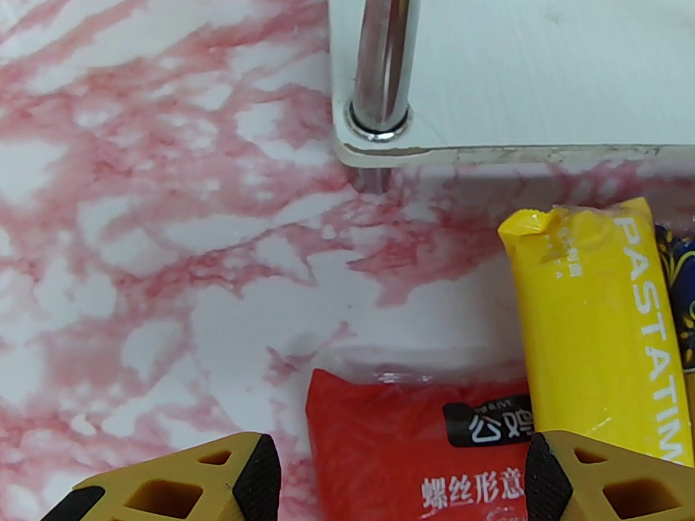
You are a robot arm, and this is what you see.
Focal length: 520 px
the chrome leg at 378,107 alignment move from the gripper axis = 0.2cm right / 1.9cm up.
the yellow pack at 596,322 distance along gripper axis = 8.8cm.
gripper move toward the red bag at 419,467 = 1.5cm right / 10.1cm down / 5.9cm forward.
lateral correction for the yellow pack at 596,322 = Right.
the chrome leg at 378,107 forward distance from tips along the tool axis = 15.2cm.
